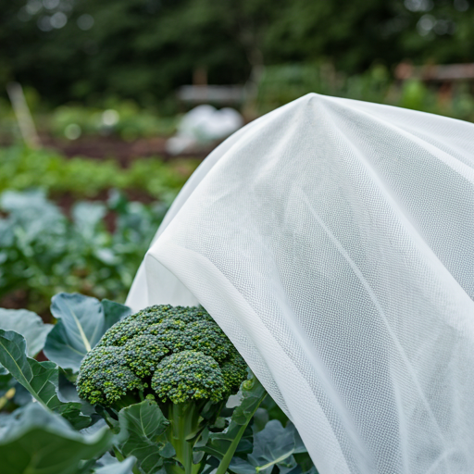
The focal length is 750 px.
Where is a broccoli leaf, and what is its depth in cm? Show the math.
Location: (79, 327)
Endpoints: (48, 358), (106, 300)
Span in the image = sqrt((106 - 48)^2 + (358 - 300)^2) = 82 px
Physical span: about 8.5 cm
Depth = focal length * physical span / span in the image = 750 * 8.5 / 82 = 77.7 cm
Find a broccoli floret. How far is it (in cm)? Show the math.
Location: (162, 359)
Endpoints: (81, 368), (236, 352)
Span in the image = sqrt((236 - 81)^2 + (368 - 352)^2) = 156 px
Physical span: about 15.5 cm
Depth = focal length * physical span / span in the image = 750 * 15.5 / 156 = 74.5 cm
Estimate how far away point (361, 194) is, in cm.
73.8
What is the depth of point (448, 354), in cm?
72.5
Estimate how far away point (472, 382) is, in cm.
72.4
